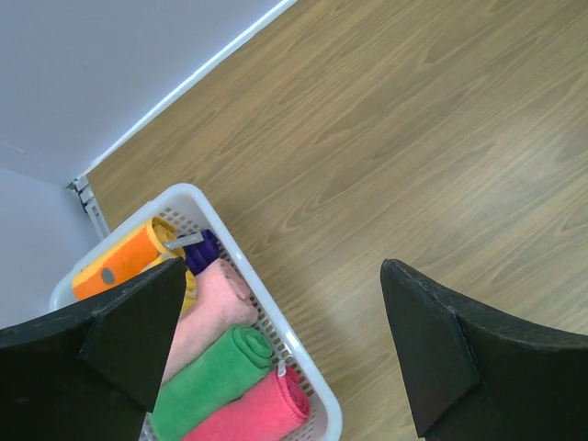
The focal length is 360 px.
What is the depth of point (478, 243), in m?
0.43
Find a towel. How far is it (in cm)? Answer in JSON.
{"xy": [237, 360], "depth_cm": 41.7}
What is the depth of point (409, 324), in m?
0.12
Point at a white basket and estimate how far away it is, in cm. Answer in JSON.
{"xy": [182, 204], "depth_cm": 46.4}
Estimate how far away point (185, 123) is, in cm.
60.3
